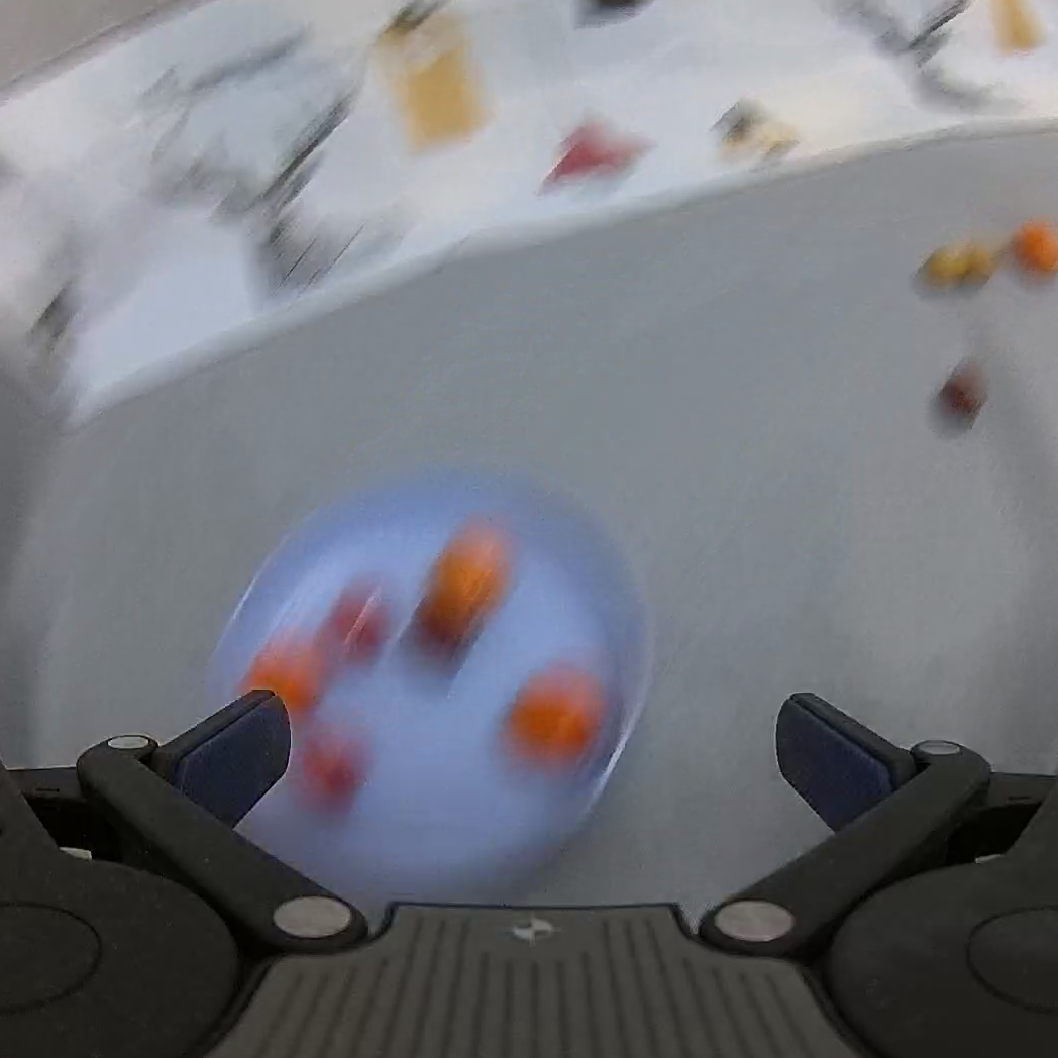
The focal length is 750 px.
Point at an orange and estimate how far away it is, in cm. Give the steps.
Position in the image: (557, 716)
Endpoints: (536, 758), (580, 669)
Span in the image = √((580 − 536)² + (758 − 669)²) = 99 px
Physical span ≈ 4.2 cm
Distance = focal length × physical span ÷ span in the image = 750 × 4.2 ÷ 99 = 31.8 cm
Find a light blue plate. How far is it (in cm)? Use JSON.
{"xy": [445, 821], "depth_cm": 30.1}
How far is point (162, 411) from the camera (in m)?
0.488
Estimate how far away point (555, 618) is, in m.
0.346
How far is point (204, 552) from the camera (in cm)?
40.9
